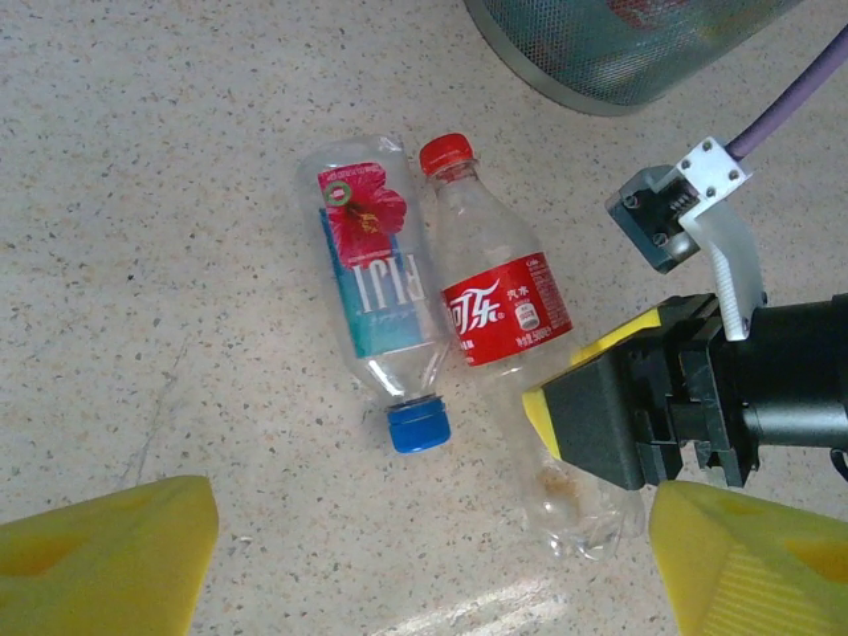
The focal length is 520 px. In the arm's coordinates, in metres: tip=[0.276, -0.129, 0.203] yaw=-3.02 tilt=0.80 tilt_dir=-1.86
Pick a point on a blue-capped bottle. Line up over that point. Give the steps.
Blue-capped bottle: at (354, 182)
Going straight down, the gripper lands at: (291, 466)
Gap right in the picture ~ 0.015 m
Gap up in the picture ~ 0.138 m
Picture right, in the arm's axes = (cos(yaw), sin(yaw)) = (cos(-3.02), sin(-3.02)) = (-0.993, -0.121)
Picture up, in the arm's axes = (-sin(yaw), cos(yaw)) = (0.121, -0.993)
Move = gap right * picture right + gap up * picture up = 0.015 * (-0.993, -0.121) + 0.138 * (0.121, -0.993) = (0.002, -0.139) m
New position = tip + move = (0.276, -0.129) + (0.002, -0.139) = (0.278, -0.268) m
Length of the move = sqrt(0.002**2 + (-0.139)**2) = 0.139 m
Already lined up (within 0.02 m)? 0.139 >= 0.02, so no
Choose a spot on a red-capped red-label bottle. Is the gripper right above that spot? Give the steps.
Red-capped red-label bottle: at (508, 310)
Going straight down, the gripper lands at: (291, 466)
Gap right in the picture ~ 0.096 m
Gap up in the picture ~ 0.079 m
Picture right, in the arm's axes = (cos(yaw), sin(yaw)) = (cos(-3.02), sin(-3.02)) = (-0.993, -0.121)
Picture up, in the arm's axes = (-sin(yaw), cos(yaw)) = (0.121, -0.993)
Move = gap right * picture right + gap up * picture up = 0.096 * (-0.993, -0.121) + 0.079 * (0.121, -0.993) = (-0.086, -0.090) m
New position = tip + move = (0.276, -0.129) + (-0.086, -0.090) = (0.190, -0.219) m
Length of the move = sqrt((-0.086)**2 + (-0.090)**2) = 0.124 m
Lined up (within 0.02 m)? 0.124 >= 0.02, so no
